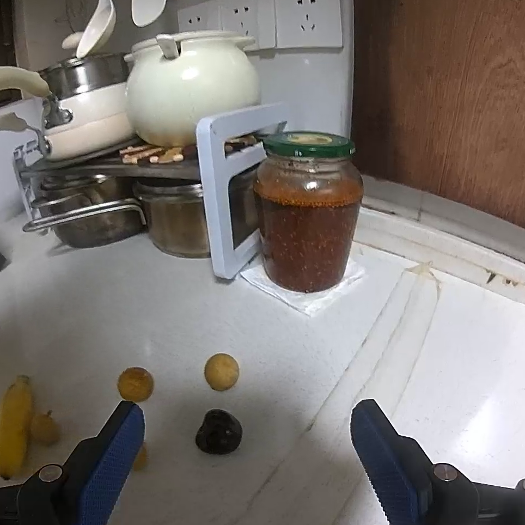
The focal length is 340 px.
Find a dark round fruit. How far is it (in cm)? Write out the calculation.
Pixel: (219, 437)
Edges: (201, 425), (240, 443)
Span in the image = √((240 - 201)² + (443 - 425)²) = 43 px
Actual span ≈ 2.7 cm
Distance = focal length · actual span / span in the image = 340 · 2.7 / 43 = 21.3 cm
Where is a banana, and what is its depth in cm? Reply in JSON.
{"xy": [16, 407], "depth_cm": 21.2}
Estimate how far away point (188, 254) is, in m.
0.40
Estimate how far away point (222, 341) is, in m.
0.29
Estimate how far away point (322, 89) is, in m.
0.33
